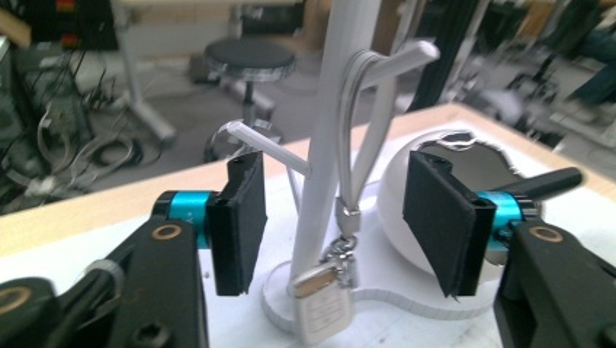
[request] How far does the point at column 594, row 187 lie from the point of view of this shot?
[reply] About 0.47 m.
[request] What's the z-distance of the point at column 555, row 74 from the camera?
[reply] It's 2.66 m away.
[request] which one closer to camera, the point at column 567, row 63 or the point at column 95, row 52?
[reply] It looks like the point at column 95, row 52 is nearer.
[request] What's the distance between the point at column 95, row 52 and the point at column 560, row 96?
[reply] 3.44 m or so.
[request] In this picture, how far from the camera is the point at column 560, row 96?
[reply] Around 2.44 m.
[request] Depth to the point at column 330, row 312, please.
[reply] 0.21 m from the camera.
